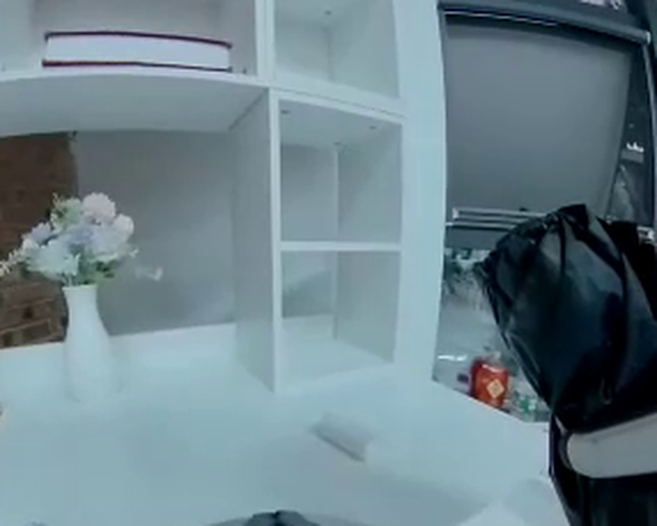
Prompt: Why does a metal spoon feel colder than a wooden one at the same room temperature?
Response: Metal conducts heat away from your hand faster than wood does.

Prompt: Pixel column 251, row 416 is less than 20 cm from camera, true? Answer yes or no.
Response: no

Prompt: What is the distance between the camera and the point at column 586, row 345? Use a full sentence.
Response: From the viewpoint of this photo, the point at column 586, row 345 is 13.7 cm away.

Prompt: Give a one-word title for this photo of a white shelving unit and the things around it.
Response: Shelves

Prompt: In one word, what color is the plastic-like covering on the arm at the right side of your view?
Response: Black

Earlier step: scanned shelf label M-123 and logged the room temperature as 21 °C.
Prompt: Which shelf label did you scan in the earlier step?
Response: Shelf label M-123

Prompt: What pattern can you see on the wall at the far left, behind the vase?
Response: Reddish-brown brickwork

